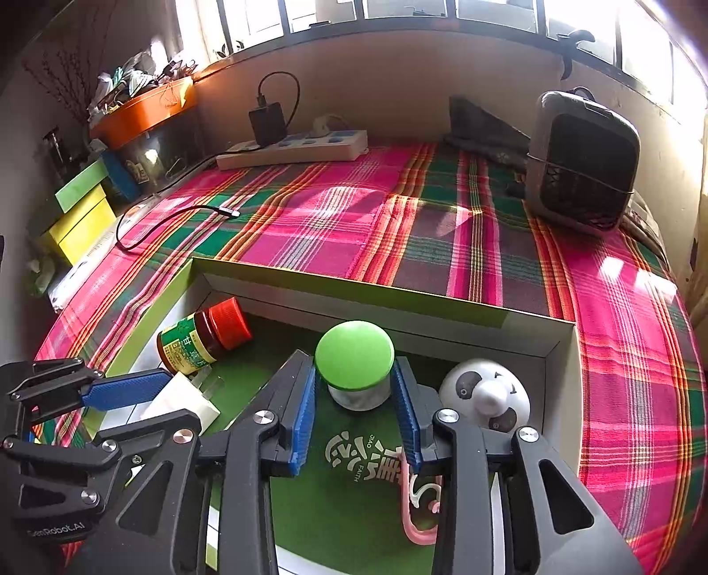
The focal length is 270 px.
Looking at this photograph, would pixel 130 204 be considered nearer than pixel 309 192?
No

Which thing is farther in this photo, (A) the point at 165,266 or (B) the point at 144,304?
(A) the point at 165,266

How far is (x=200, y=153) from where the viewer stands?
499 millimetres

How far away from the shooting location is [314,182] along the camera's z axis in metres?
0.303

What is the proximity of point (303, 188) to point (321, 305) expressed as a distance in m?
0.191

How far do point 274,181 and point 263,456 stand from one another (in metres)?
0.330

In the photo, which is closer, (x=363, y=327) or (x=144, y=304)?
(x=363, y=327)

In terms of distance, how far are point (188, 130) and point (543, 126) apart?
25.28 inches

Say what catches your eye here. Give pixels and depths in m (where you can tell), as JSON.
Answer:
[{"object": "grey heater", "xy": [580, 164]}, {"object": "small green-lidded jar", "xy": [354, 358], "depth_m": 0.109}, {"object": "bottle", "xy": [204, 336], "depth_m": 0.133}, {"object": "power strip", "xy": [292, 151], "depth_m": 0.347}, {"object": "pink clip", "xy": [410, 529]}, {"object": "black cable", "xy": [171, 214]}]

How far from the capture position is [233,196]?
0.314 meters

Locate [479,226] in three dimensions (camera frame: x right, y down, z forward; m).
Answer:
(0.109, -0.061, 0.210)

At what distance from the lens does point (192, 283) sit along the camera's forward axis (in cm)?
17.7

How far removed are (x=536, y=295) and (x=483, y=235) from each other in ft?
0.233

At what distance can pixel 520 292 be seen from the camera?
164 millimetres

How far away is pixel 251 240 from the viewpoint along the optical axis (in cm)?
23.5

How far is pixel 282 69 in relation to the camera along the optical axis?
0.344 m

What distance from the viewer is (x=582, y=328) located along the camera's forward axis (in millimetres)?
137

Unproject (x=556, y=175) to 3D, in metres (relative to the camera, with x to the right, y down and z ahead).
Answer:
(0.183, -0.109, 0.176)
